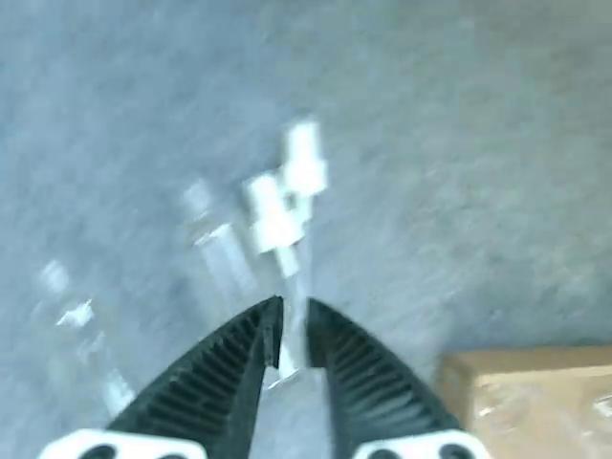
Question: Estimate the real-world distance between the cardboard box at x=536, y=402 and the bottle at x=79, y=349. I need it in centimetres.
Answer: Looks like 27.2cm.

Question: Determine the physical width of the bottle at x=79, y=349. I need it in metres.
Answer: The bottle at x=79, y=349: about 0.045m.

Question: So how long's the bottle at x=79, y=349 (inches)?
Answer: Estimated 3.7in.

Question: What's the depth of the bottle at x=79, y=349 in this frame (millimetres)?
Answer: About 241mm from the camera.

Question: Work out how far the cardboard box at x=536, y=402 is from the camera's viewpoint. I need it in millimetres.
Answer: Close to 267mm.

